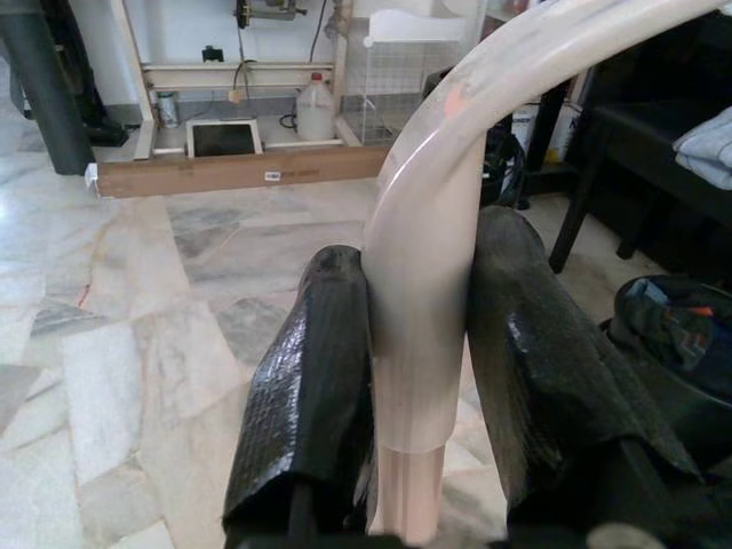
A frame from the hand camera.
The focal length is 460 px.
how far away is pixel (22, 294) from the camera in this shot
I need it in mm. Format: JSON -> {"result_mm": 1089}
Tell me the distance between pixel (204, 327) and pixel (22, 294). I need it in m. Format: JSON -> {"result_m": 0.454}
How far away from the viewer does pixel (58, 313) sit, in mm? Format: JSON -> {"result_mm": 1047}
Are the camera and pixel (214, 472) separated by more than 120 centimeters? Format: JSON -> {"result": false}
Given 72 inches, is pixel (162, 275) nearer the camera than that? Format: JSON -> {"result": true}
